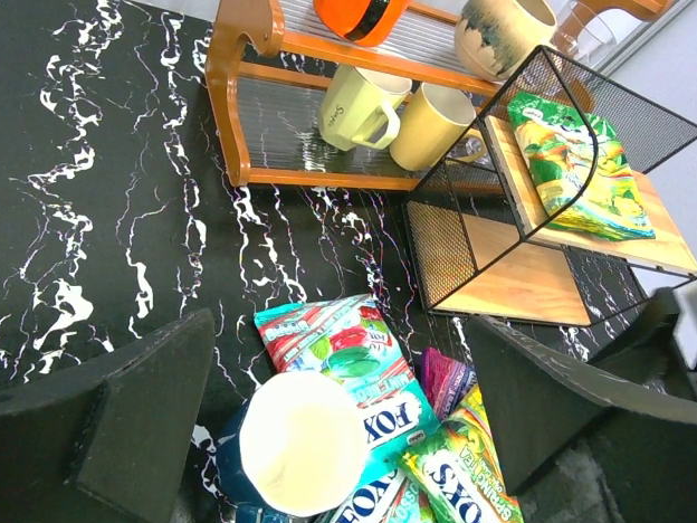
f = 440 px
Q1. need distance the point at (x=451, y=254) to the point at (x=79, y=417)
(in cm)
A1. 48.5

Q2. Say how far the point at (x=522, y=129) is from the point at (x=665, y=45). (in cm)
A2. 58.5

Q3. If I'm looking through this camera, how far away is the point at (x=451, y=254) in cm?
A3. 52.5

